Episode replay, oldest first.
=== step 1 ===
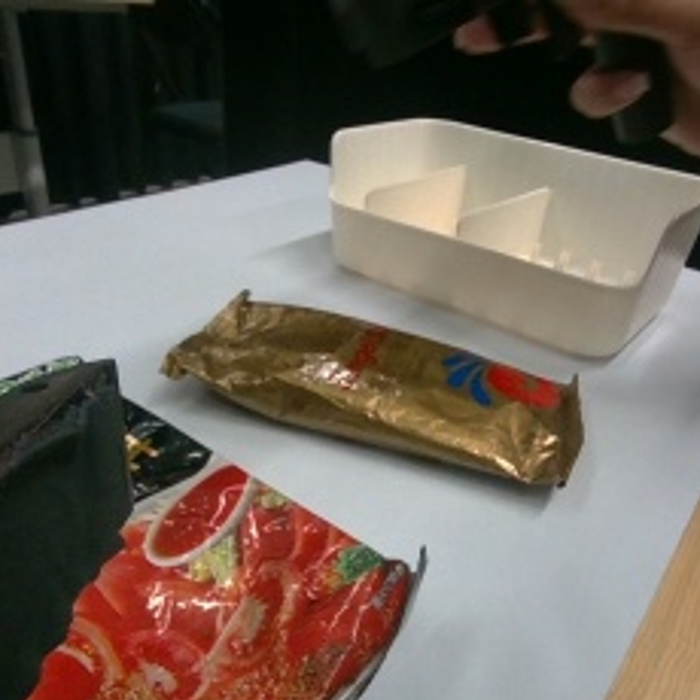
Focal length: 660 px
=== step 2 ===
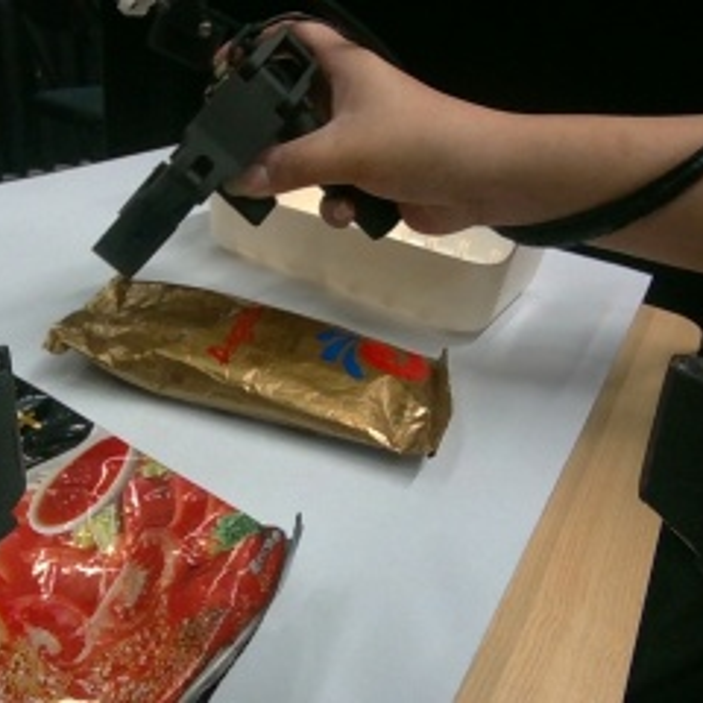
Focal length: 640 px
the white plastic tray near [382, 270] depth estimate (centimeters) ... 39
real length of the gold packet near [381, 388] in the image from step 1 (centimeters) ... 19
